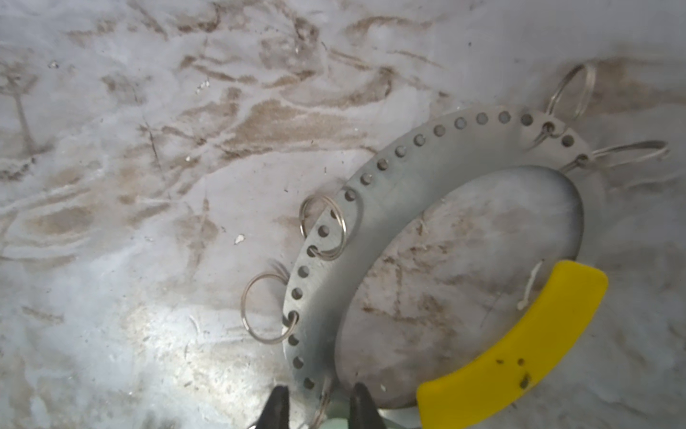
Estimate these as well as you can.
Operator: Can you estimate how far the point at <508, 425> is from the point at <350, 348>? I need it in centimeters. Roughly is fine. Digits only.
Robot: 6
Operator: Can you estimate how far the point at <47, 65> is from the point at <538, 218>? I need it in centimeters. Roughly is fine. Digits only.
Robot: 20
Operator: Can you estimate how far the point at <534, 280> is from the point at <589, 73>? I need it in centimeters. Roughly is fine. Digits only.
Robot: 8
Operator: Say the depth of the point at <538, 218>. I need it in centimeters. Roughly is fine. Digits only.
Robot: 13
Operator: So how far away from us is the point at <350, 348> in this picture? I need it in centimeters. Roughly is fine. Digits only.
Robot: 12
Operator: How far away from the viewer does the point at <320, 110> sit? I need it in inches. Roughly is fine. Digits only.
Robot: 5
